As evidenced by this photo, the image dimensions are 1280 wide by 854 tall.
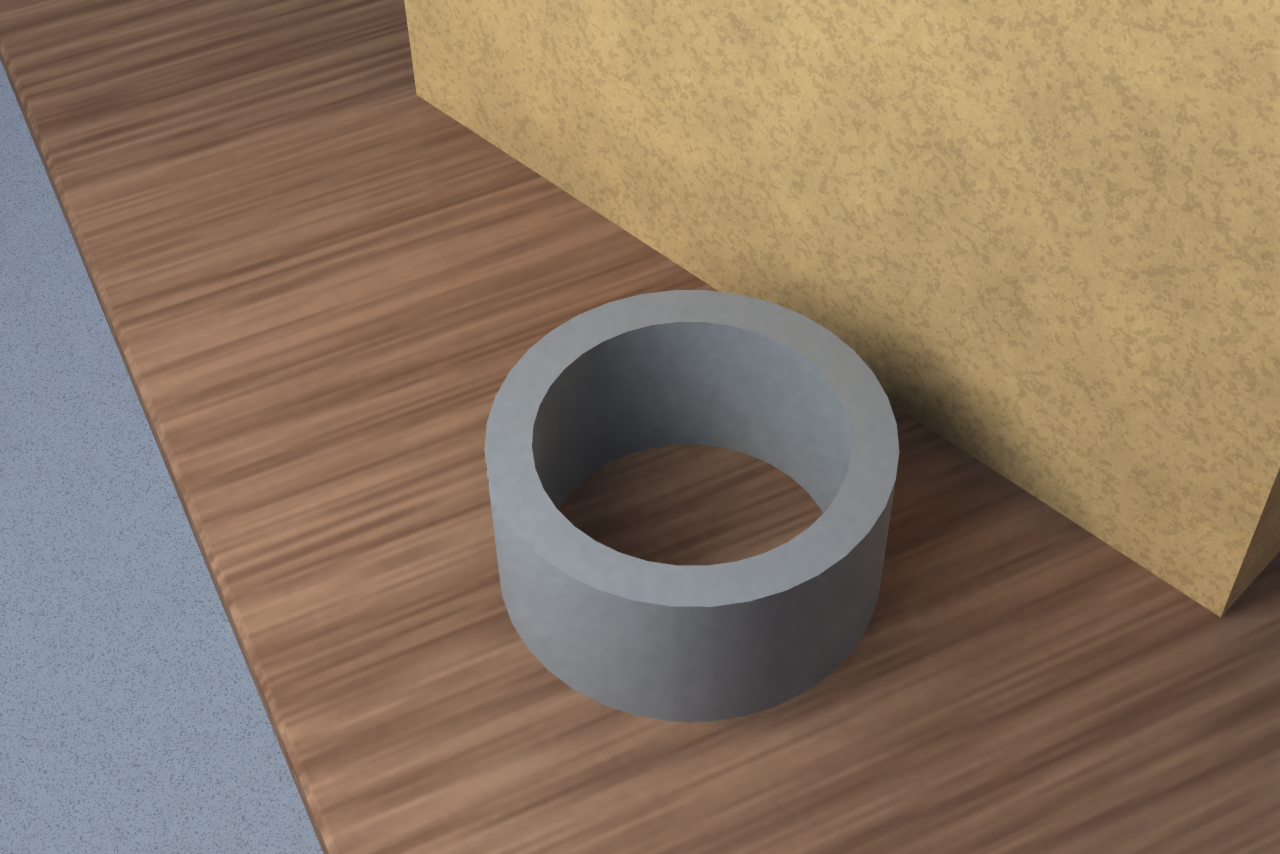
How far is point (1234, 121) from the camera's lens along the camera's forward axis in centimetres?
37.1

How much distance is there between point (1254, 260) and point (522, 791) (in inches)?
7.97

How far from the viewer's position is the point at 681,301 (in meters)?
0.470

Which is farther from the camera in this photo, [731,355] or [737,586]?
[731,355]

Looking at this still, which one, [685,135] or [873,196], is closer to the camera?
[873,196]

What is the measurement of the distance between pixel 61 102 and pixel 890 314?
0.287m

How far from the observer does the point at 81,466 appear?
1284 mm

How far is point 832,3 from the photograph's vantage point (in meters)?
0.435

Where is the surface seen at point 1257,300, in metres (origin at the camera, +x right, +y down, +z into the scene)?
(0.132, -0.027, 0.394)

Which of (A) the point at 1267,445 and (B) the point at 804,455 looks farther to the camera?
(B) the point at 804,455

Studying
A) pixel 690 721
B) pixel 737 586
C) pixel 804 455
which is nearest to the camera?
pixel 737 586

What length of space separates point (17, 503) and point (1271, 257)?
1043mm

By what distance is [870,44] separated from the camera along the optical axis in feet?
1.424

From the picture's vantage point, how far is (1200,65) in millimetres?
369

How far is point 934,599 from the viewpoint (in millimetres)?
468

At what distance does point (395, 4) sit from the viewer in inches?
24.84

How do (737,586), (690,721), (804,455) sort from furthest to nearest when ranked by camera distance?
1. (804,455)
2. (690,721)
3. (737,586)

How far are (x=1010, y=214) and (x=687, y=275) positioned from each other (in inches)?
5.23

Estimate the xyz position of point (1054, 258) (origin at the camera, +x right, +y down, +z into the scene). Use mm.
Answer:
(97, -39, 431)

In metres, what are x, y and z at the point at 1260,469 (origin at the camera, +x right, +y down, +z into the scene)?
(0.142, 0.010, 0.423)

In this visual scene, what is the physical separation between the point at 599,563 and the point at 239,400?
146 mm

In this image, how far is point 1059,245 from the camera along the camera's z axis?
428 millimetres

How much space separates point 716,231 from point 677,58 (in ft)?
0.181
